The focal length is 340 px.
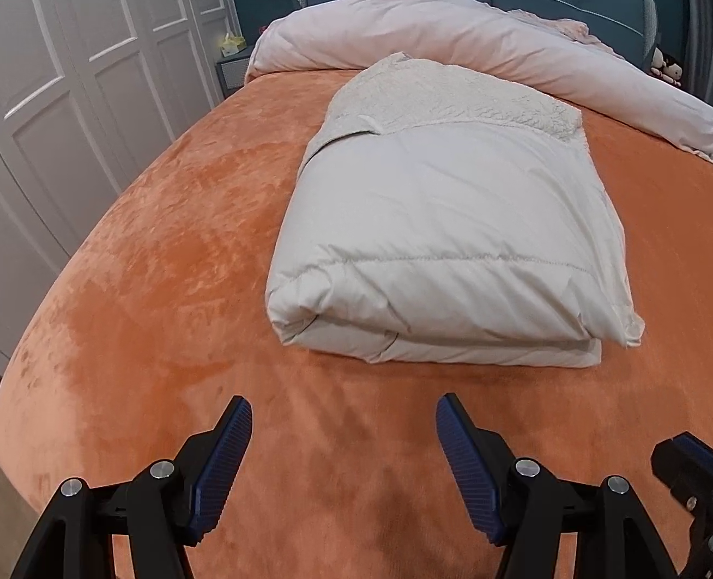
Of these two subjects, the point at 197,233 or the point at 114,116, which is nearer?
the point at 197,233

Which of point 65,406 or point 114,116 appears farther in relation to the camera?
point 114,116

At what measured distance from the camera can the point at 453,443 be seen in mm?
98

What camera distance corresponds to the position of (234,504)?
0.176 metres

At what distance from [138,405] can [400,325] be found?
218 millimetres

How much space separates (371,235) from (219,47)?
195.9cm

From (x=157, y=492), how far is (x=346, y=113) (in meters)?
0.287

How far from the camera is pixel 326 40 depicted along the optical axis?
74.4cm

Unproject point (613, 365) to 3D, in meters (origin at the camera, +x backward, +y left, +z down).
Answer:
(-0.218, -0.217, 0.058)

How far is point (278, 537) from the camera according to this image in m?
0.162

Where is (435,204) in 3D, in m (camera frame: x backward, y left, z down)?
(-0.175, -0.043, -0.046)

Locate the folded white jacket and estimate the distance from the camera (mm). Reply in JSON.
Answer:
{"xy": [451, 245], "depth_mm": 163}

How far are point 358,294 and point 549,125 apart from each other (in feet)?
0.749

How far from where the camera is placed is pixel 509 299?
0.522 ft

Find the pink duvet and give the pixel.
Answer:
(451, 33)

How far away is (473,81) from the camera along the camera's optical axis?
25.5cm

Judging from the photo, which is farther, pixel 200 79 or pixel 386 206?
pixel 200 79

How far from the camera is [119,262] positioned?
0.339m

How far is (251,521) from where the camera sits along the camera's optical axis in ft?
0.554

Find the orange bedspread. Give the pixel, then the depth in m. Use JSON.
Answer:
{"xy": [151, 278], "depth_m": 0.316}
